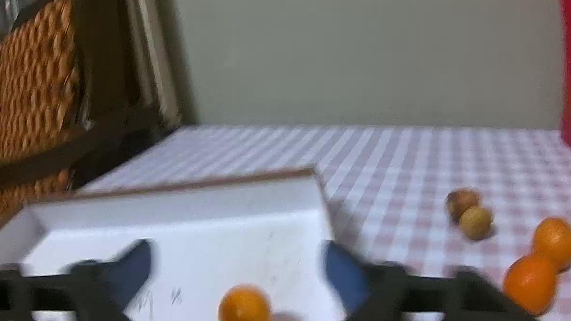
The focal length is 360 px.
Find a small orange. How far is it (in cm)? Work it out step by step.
Pixel: (244, 313)
Endpoints: (217, 314), (272, 314)
Span in pixels = 272 - 217 = 55 px
True span ~ 2.6 cm
Depth = focal length * true span / span in pixels = 360 * 2.6 / 55 = 17.0 cm
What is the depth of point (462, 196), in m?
0.245
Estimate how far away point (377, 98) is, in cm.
53.8
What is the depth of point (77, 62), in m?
0.622
